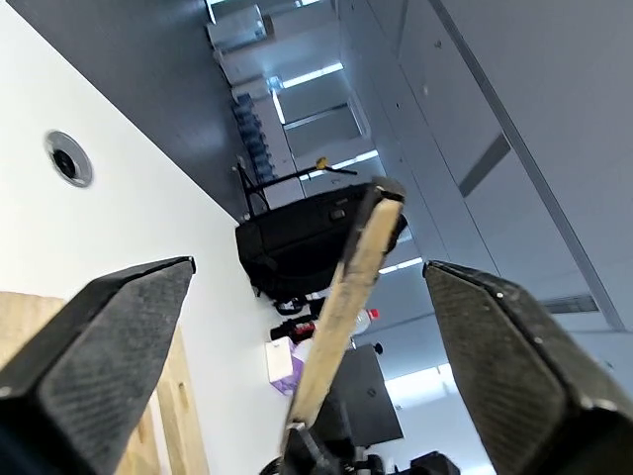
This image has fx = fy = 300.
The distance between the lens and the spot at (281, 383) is 703 mm.
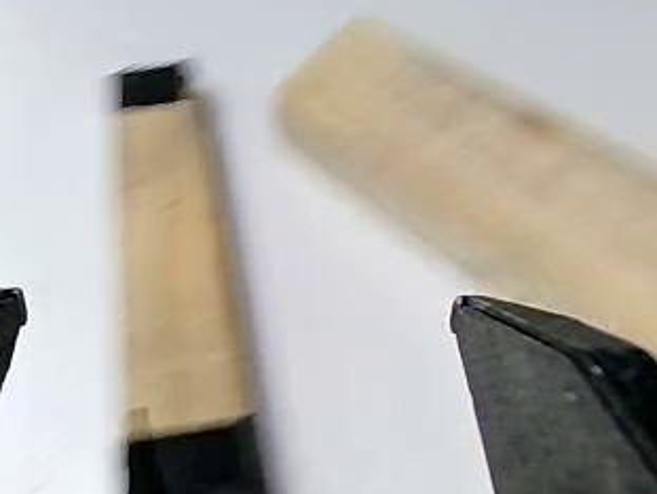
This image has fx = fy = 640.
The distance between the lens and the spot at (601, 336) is 75 mm.
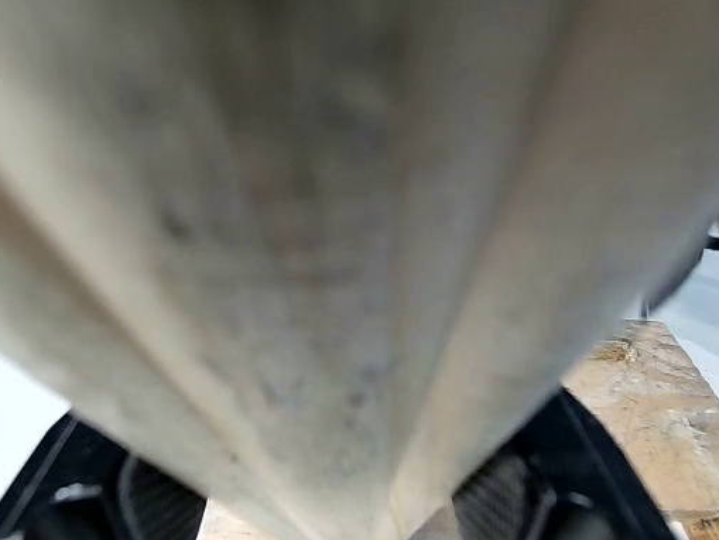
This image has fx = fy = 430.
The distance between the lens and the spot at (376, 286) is 44 mm.
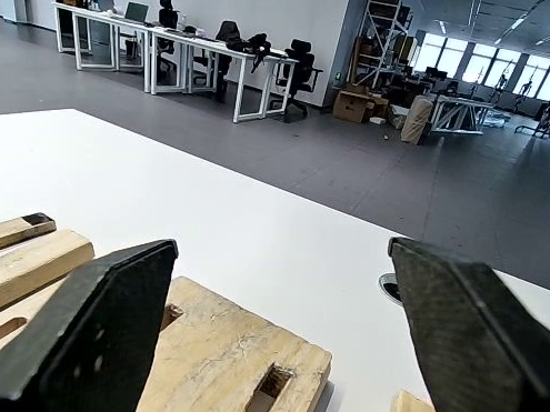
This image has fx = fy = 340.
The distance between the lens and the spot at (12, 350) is 55 mm.
